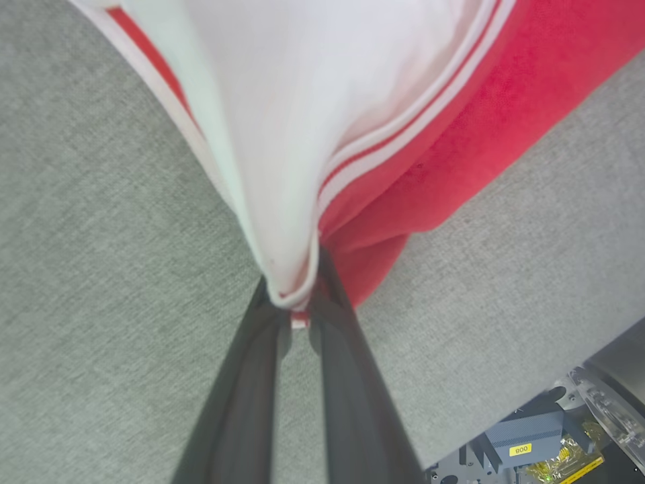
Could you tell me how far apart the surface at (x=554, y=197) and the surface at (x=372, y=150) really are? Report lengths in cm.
Estimated: 7.8 centimeters.
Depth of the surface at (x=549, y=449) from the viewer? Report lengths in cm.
Around 47.9 centimeters.
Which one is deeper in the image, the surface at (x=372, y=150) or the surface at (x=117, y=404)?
The surface at (x=117, y=404) is further.
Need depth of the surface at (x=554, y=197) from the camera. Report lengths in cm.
Depth: 12.1 centimeters.
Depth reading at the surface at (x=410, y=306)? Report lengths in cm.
Approximately 12.9 centimeters.
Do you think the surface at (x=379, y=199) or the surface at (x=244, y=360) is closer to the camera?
Closer: the surface at (x=244, y=360)
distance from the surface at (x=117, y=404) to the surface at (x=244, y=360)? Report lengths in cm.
My estimate is 9.5 centimeters.
